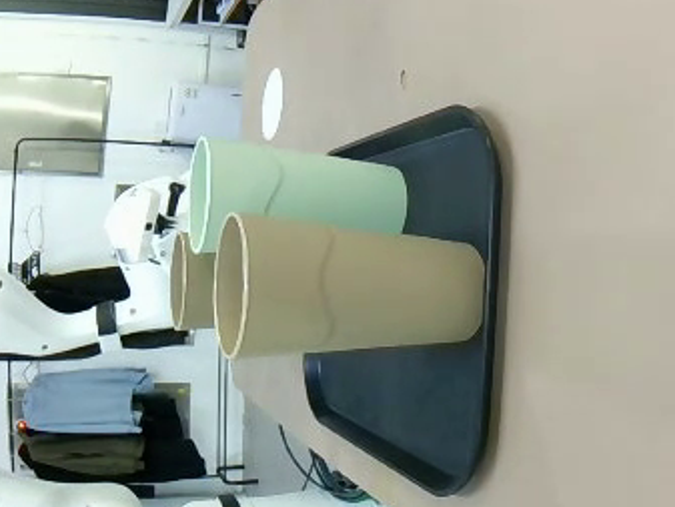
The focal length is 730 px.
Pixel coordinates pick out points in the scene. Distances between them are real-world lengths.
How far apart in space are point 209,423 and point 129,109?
1.962m

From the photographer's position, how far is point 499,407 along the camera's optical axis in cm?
43.2

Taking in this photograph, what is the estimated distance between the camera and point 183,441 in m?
4.139

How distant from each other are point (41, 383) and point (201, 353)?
0.988 metres

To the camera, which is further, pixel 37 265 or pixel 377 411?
pixel 37 265

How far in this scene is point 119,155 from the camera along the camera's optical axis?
13.566 ft

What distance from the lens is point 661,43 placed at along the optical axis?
31.9 centimetres

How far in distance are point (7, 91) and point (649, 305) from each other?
432.1cm

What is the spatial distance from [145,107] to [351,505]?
144.66 inches

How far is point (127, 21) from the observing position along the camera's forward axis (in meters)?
4.208

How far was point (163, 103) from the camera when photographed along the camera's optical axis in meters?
4.235

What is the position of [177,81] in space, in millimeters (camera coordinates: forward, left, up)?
(4269, 967, 1055)

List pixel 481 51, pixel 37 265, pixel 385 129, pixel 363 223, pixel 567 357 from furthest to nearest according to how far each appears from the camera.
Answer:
pixel 37 265
pixel 385 129
pixel 363 223
pixel 481 51
pixel 567 357

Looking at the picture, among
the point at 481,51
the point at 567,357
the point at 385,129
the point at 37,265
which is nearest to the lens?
the point at 567,357

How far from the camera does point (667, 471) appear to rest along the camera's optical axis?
29.7 centimetres

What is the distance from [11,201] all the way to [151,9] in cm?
146.1

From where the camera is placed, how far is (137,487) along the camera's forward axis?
3982 millimetres

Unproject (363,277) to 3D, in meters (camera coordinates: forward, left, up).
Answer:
(0.412, -0.015, -0.013)

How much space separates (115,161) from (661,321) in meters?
4.123

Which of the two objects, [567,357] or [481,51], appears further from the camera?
[481,51]

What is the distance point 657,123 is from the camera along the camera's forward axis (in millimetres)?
322

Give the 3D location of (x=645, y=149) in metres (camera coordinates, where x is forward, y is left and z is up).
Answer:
(0.328, -0.147, 0.053)

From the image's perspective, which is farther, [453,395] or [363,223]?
[363,223]
